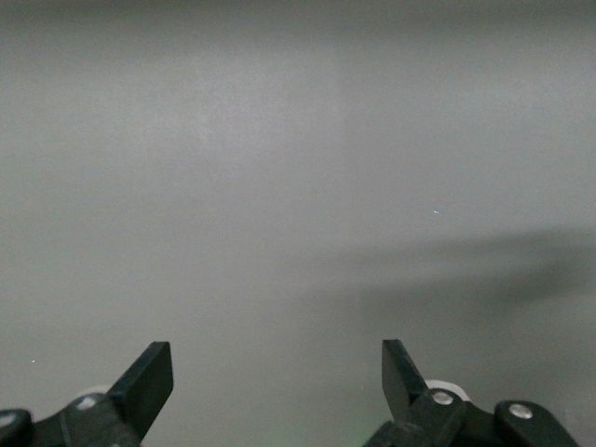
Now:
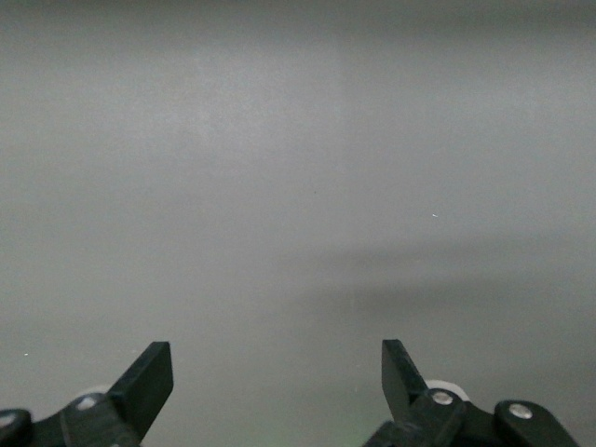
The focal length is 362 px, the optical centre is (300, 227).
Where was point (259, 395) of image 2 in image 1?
[265, 396]
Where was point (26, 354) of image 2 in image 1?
[33, 361]
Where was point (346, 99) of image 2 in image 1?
[344, 98]
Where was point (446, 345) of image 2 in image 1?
[451, 341]
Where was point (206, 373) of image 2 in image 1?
[212, 376]
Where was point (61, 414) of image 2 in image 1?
on the gripper
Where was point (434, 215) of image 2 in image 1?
[435, 212]
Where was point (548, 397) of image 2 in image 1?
[554, 391]
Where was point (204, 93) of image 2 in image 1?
[203, 97]
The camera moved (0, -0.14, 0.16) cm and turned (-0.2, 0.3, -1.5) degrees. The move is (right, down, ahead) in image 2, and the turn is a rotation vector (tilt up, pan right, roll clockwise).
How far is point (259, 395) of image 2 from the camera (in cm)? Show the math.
Same point in image 1: (265, 396)
Lens distortion: small
With the camera's turn undone = (265, 396) rotated by (0.2, -0.3, 1.5) degrees = (259, 394)
Disparity in y = 394 - 395 = -1 px, too small to triangulate
Depth ≈ 62.1 cm
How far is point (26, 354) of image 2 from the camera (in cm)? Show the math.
Same point in image 1: (33, 361)
Lens distortion: small
With the camera's turn undone = (33, 361) rotated by (0.2, -0.3, 1.5) degrees = (27, 353)
Disparity in x = 27 - 26 = 1 px, too small to triangulate
Depth ≈ 61.0 cm
